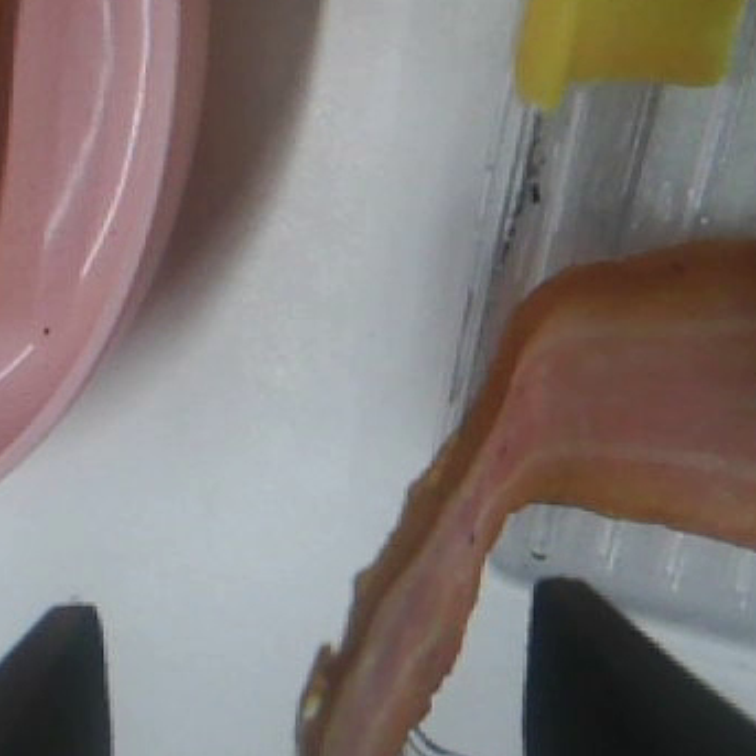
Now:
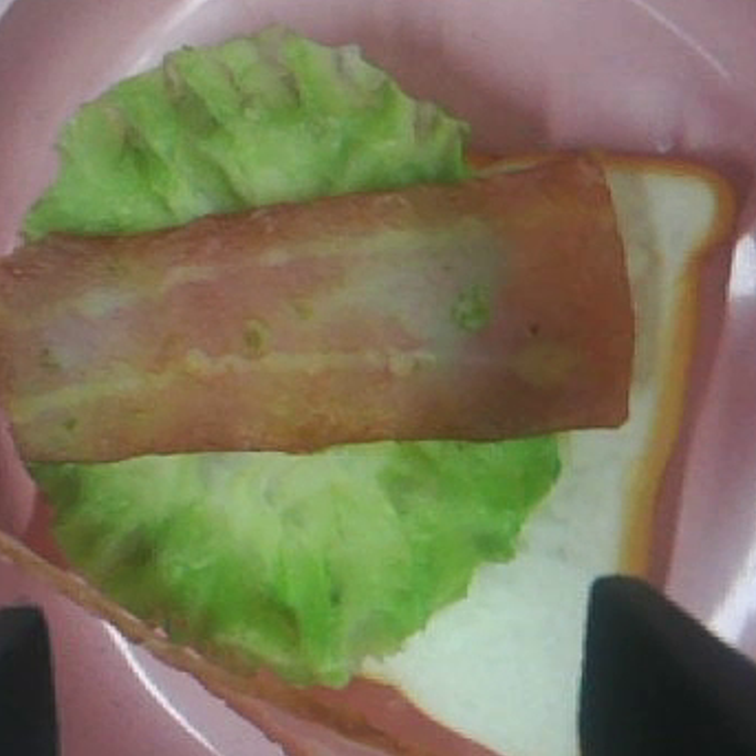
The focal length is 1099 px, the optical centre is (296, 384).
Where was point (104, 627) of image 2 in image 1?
out of view
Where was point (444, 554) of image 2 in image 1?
out of view
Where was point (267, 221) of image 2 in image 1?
out of view
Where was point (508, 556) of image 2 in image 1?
out of view
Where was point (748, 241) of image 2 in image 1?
out of view
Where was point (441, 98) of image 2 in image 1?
out of view
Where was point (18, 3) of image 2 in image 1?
out of view
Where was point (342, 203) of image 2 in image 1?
out of view
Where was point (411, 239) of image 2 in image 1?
out of view
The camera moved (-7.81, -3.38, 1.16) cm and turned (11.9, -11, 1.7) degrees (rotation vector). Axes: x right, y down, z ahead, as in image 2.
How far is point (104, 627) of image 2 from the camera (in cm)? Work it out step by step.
Same point in image 1: out of view, so can't triangulate
Estimated depth ≈ 24.8 cm
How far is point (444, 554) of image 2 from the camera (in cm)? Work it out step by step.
Same point in image 1: out of view, so can't triangulate
Estimated depth ≈ 18.8 cm
